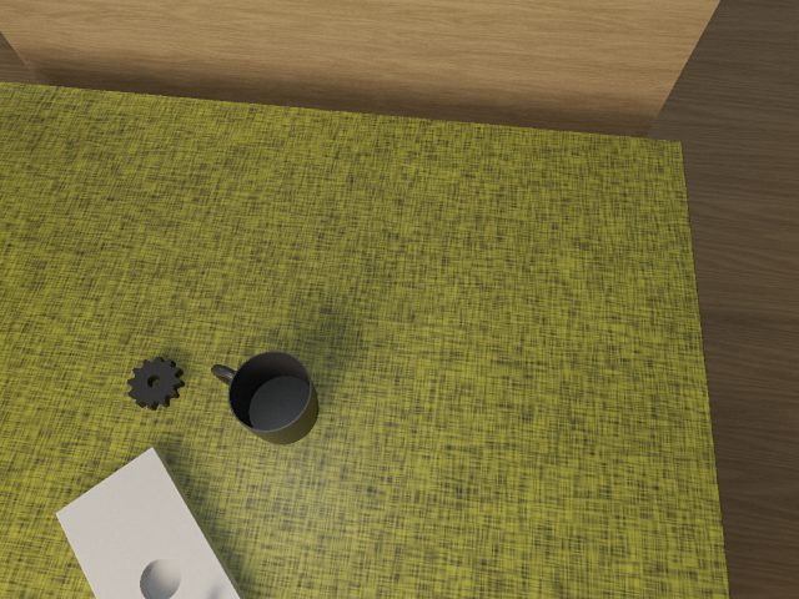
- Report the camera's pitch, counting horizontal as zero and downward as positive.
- 64°
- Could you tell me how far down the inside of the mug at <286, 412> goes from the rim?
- 6.2cm
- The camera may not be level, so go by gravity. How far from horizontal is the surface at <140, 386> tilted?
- 1°
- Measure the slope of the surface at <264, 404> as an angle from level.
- 0°
